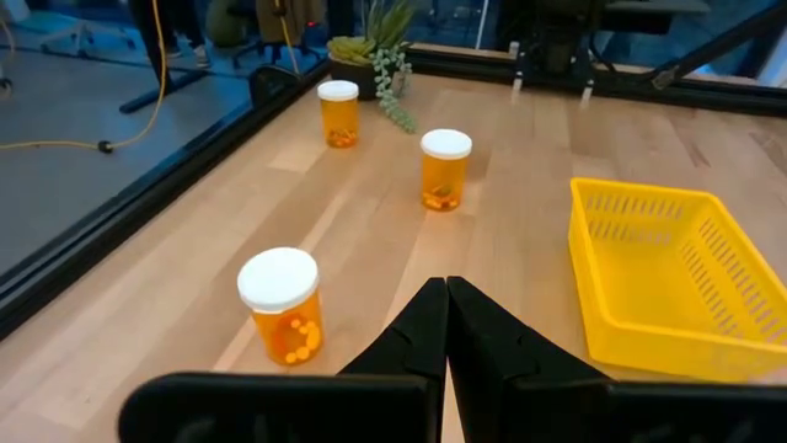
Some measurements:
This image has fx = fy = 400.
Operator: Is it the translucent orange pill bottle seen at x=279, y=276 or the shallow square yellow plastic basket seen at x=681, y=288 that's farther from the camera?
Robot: shallow square yellow plastic basket
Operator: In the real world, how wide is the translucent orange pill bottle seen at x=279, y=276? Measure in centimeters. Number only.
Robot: 4.0
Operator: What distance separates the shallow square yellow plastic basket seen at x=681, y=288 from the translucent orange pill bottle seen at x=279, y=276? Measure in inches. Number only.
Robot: 12.1
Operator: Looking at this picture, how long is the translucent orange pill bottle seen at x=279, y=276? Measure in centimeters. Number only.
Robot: 7.4
